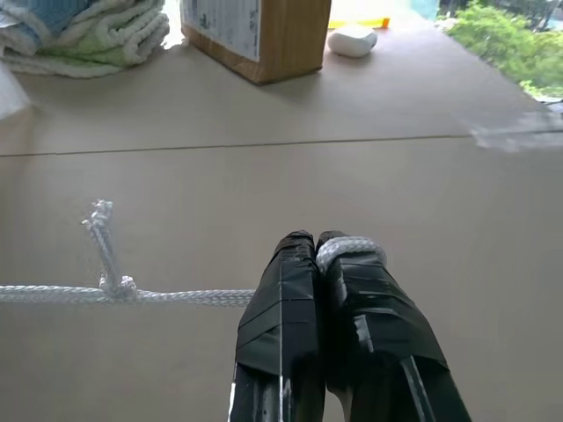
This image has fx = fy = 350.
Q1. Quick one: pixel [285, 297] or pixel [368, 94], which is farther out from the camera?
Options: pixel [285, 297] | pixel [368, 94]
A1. pixel [368, 94]

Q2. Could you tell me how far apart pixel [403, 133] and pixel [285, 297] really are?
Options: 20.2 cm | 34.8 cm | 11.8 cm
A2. 20.2 cm

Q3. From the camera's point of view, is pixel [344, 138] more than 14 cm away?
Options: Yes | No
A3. Yes

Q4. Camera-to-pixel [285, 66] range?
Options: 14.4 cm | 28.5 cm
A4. 28.5 cm

